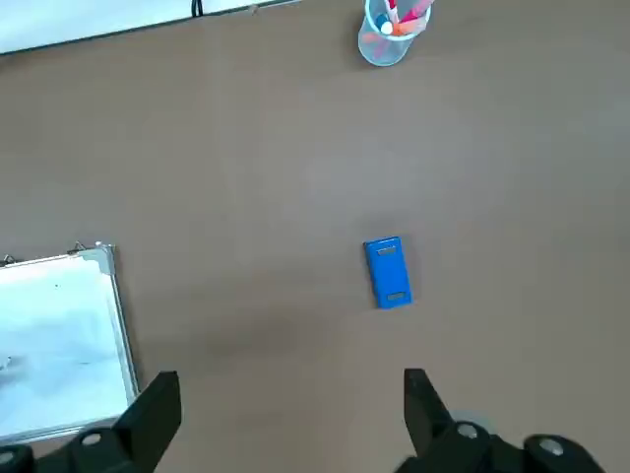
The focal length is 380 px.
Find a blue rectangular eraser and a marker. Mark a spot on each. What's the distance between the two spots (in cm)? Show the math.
Blue rectangular eraser: pixel (384, 253), depth: about 59.5 cm
Marker: pixel (381, 22), depth: about 53.9 cm
Gap across the image: about 33.2 cm
Depth gap = 59.5 - 53.9 = 5.6 cm
Straight-line distance = sqrt(gap across the image^2 + depth gap^2) = sqrt(33.2^2 + 5.6^2) = 33.7 cm
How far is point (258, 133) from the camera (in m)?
0.614
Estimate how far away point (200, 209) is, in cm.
62.0
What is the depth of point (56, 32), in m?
0.588
